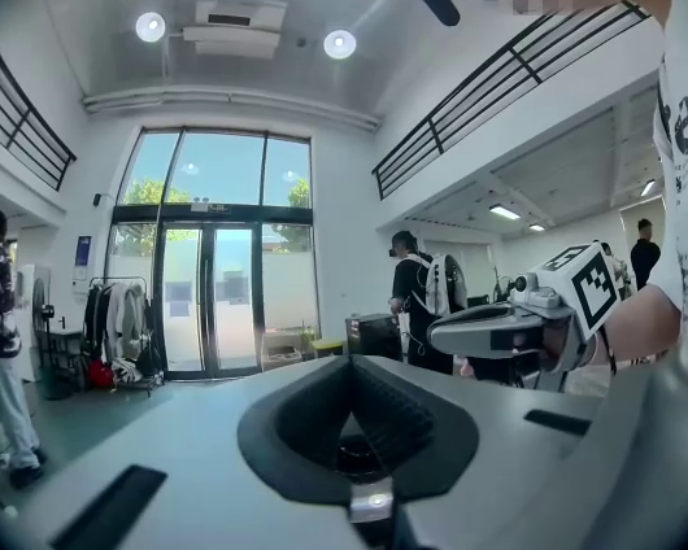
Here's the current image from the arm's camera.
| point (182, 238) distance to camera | 2.92 m |
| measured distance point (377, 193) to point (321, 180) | 1.34 m |
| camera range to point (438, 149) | 2.72 m |
